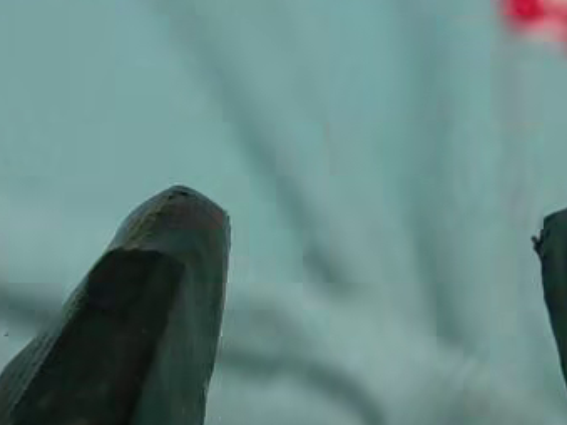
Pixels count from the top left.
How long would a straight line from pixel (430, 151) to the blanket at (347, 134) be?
2.7 cm
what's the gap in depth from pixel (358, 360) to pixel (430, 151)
4.2 cm
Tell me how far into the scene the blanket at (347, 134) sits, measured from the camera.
21.9 cm
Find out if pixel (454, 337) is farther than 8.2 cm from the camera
yes
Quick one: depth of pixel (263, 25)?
25.3 cm
